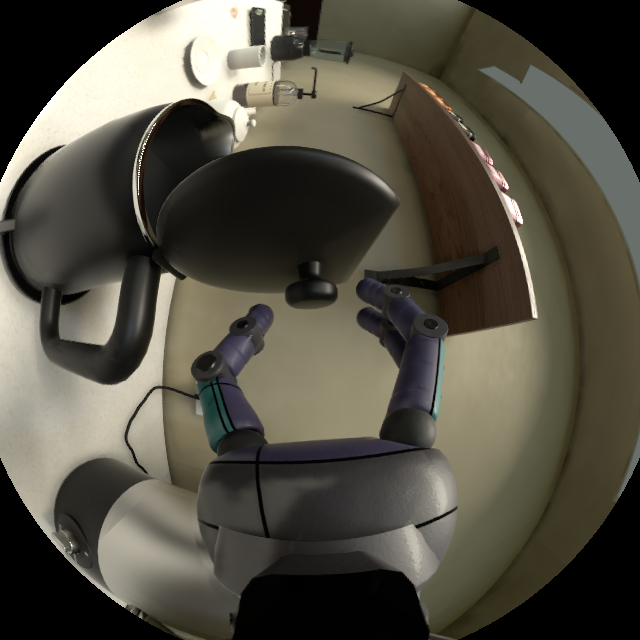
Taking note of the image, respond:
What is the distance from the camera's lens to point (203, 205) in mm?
49

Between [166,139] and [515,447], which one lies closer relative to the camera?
[166,139]

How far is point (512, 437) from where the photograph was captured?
0.40m

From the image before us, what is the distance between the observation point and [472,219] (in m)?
0.30

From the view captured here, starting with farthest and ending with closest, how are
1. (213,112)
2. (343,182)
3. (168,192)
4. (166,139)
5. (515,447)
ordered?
(515,447) → (168,192) → (166,139) → (213,112) → (343,182)

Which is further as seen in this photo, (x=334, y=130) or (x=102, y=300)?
(x=334, y=130)

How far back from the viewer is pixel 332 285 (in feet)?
0.29

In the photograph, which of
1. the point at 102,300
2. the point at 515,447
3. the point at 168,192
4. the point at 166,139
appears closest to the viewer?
the point at 166,139

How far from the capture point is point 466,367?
1.370 feet

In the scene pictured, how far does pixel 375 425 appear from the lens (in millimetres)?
376

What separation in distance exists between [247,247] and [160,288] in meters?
0.39

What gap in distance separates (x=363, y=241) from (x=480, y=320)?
0.35 meters

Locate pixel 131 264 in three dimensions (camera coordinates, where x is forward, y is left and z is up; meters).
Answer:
(0.076, 0.099, 0.029)

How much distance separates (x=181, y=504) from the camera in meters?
0.13

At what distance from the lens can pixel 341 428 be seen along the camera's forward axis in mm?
369

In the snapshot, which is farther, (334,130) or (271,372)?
(334,130)

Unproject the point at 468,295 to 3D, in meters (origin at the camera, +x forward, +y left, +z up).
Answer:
(0.333, -0.286, 0.047)

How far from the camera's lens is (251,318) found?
0.08m

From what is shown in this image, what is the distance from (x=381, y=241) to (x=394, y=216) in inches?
3.81

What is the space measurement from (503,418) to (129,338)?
77.6 cm

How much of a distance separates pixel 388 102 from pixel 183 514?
60.75 inches

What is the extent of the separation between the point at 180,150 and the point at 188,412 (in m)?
0.43

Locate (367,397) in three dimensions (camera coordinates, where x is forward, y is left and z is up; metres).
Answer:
(0.384, -0.093, -0.151)
